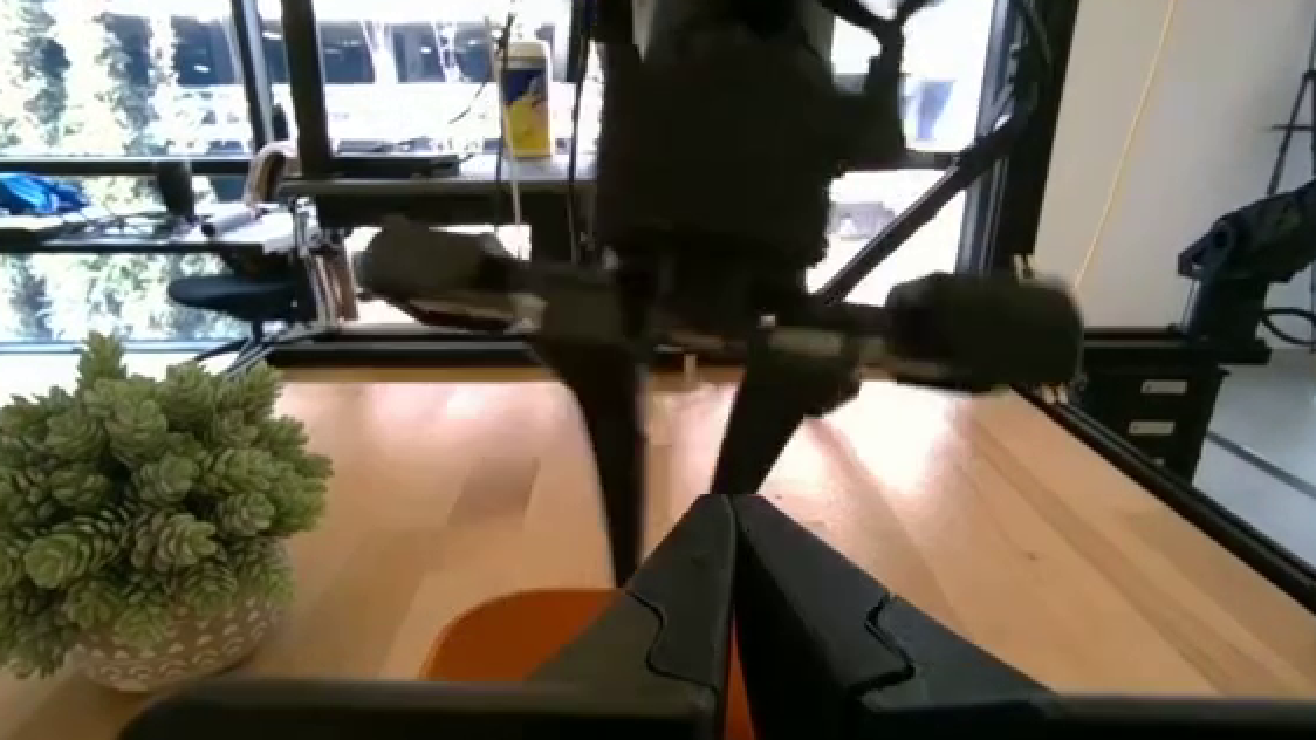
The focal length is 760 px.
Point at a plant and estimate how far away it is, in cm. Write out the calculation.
Pixel: (115, 495)
Edge pixels: (62, 389), (151, 646)
Span in the image = sqrt((151 - 62)**2 + (646 - 389)**2) = 272 px
Real span ~ 10.6 cm
Depth = focal length * real span / span in the image = 760 * 10.6 / 272 = 29.6 cm
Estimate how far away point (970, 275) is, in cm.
19.4
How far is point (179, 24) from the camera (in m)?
2.698
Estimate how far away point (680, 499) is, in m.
0.502
